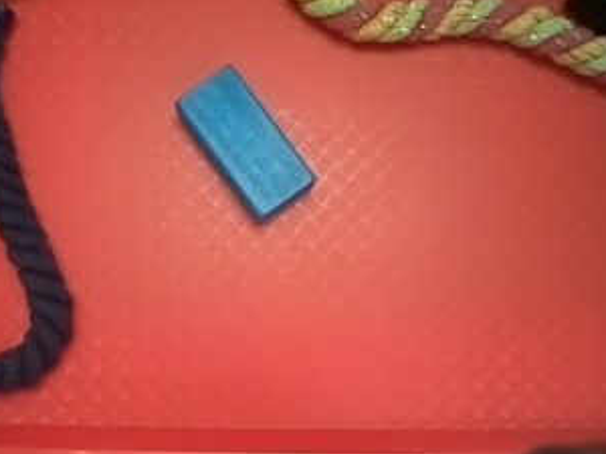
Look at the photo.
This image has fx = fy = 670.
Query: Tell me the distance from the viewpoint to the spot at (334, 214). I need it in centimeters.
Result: About 29.5 cm.
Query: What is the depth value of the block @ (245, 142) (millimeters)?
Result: About 288 mm.
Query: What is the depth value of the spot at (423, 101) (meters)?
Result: About 0.308 m.
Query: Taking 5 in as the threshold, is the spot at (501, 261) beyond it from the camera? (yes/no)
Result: Yes.
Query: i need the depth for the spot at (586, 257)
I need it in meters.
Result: About 0.302 m.
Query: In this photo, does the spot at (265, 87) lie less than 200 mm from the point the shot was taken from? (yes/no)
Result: No.
